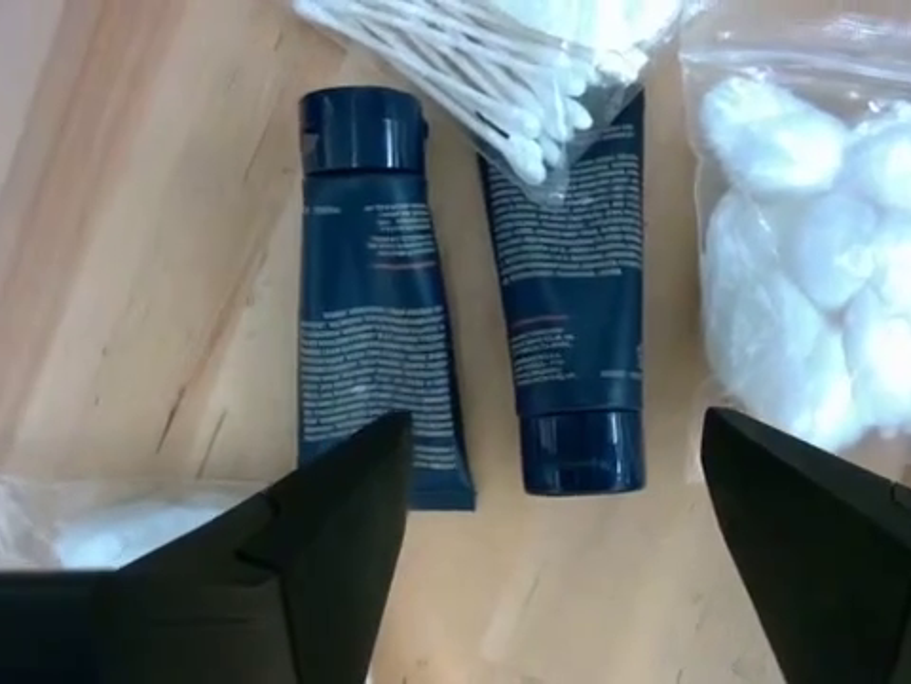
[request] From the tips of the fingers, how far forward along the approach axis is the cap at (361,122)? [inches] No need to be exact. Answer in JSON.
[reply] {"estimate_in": 2}
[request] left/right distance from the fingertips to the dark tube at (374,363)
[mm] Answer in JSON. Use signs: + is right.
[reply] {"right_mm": -43}
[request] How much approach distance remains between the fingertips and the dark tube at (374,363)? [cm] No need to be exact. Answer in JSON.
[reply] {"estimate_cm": 4}
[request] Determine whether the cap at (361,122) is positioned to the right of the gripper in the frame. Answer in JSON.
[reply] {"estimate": false}
